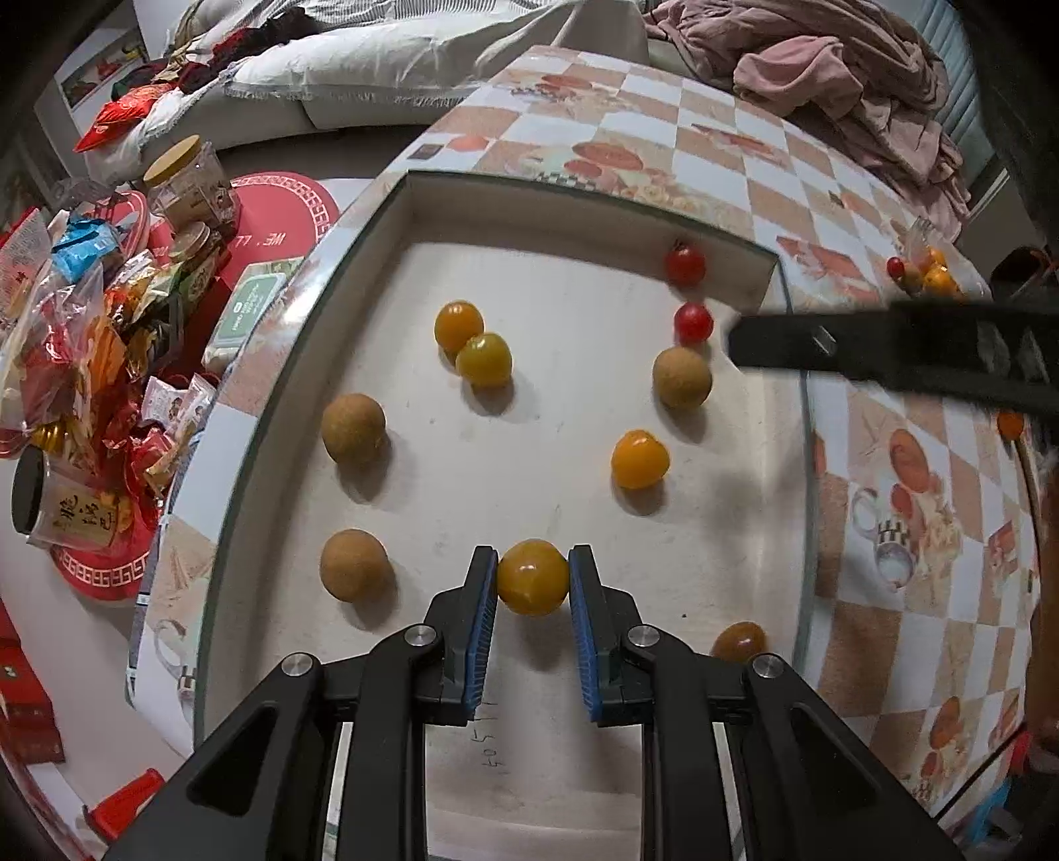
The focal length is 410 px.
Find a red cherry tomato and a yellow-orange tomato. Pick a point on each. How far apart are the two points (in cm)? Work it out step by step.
Red cherry tomato: pixel (686, 264), depth ≈ 18.4 cm
Yellow-orange tomato: pixel (637, 461), depth ≈ 14.4 cm
Gap in the image plane ≈ 10.8 cm
Depth gap = 18.4 − 14.4 = 4.0 cm
Total distance = √(gap in the image plane² + depth gap²) = √(10.8² + 4.0²) = 11.5 cm
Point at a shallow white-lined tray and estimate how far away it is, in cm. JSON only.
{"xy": [560, 270], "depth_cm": 19.4}
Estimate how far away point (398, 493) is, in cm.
15.0
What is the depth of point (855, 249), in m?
0.242
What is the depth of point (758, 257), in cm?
17.8
